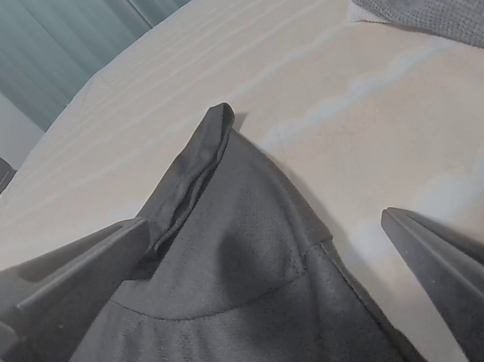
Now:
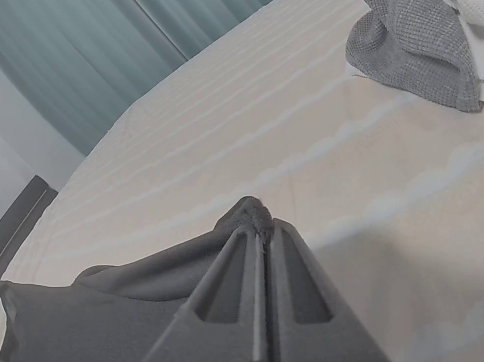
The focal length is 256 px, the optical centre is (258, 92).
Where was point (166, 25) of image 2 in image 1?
out of view
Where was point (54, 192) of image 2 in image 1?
[13, 172]
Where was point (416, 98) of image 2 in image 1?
[455, 43]
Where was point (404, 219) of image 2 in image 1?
[481, 213]
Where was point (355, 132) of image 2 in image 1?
[376, 87]
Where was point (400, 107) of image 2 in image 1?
[436, 54]
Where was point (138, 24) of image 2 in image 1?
out of view
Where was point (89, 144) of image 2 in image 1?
[49, 120]
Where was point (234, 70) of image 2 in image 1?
[203, 31]
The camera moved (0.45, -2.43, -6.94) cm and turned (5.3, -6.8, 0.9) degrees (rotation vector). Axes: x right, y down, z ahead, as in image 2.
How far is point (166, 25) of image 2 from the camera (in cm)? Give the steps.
Same point in image 1: out of view, so can't triangulate
Depth ~ 155.0 cm
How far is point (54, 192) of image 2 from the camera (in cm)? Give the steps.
Same point in image 1: (13, 172)
Lens distortion: too large to triangulate
Depth ~ 179.2 cm
